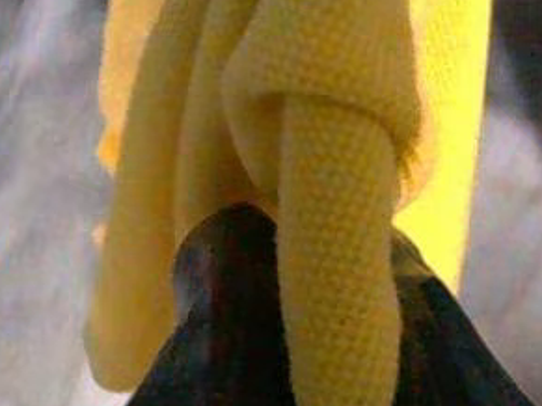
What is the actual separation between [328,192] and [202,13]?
0.034m

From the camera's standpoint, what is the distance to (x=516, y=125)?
2.767 ft

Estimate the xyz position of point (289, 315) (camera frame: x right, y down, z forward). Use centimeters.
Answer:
(0.1, 0.9, 6.1)

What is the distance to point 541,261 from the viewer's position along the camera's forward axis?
765mm

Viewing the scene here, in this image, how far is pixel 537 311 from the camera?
0.741 m

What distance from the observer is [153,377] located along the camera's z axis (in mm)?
61

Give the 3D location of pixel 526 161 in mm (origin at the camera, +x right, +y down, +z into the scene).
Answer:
(275, -45, 823)

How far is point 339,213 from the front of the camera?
0.199 feet

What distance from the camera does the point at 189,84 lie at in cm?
9.0

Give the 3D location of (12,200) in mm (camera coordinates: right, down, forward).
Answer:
(-292, -3, 837)

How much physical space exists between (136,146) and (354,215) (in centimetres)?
4.6

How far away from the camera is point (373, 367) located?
59 millimetres

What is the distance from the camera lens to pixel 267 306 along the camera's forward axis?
0.209 feet

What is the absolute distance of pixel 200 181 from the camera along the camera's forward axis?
86 millimetres
